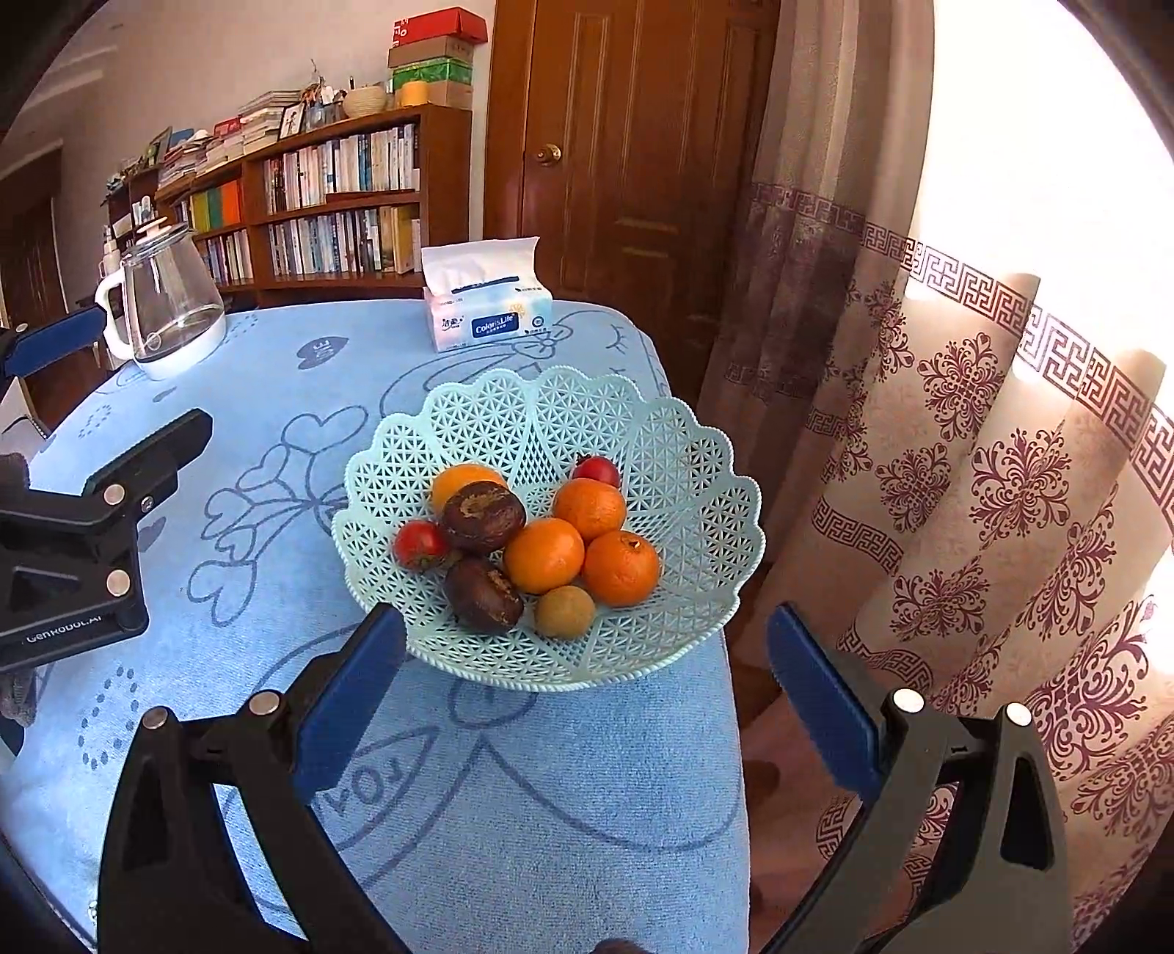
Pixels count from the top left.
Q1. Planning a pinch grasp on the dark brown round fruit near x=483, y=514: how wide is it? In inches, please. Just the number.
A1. 1.5

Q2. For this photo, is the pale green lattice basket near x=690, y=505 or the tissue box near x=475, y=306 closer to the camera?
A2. pale green lattice basket

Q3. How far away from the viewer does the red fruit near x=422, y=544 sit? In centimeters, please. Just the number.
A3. 21.1

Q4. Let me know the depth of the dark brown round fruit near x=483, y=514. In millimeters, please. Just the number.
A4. 209

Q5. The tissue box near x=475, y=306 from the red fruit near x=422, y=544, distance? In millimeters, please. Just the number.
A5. 288

